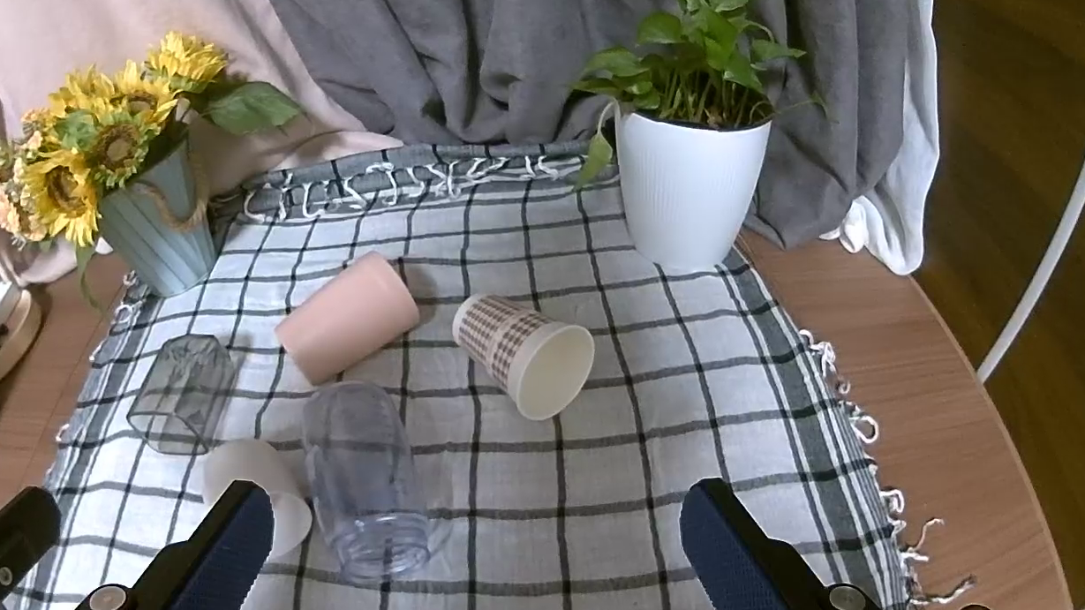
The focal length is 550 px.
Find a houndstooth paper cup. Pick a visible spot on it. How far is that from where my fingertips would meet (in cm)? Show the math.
Where the fingertips would meet: pixel (480, 483), depth ≈ 12.9 cm
Houndstooth paper cup: pixel (538, 358), depth ≈ 35.9 cm
Forward = object depth - fingertip depth = 35.9 - 12.9 = 23.0 cm
Right of the fingertips ≈ 4.1 cm
Down from the fingertips ≈ -2.0 cm
Total distance = √(forward² + right² + down²) = √(23.0² + 4.1² + (-2.0)²) = 23.4 cm
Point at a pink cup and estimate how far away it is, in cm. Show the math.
Position in the image: (362, 306)
Opposite edges: (290, 357), (403, 282)
Size in the image = √((403 - 290)² + (357 - 282)²) = 136 px
Physical size ≈ 10.7 cm
Distance = focal length × physical size / size in the image = 550 × 10.7 / 136 = 43.3 cm
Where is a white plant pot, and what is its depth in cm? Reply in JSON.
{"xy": [686, 179], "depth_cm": 41.0}
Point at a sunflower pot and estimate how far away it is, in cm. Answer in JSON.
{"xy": [156, 219], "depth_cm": 48.9}
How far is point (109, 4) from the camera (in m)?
0.43
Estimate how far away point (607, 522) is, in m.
0.33
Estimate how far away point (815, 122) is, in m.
0.41
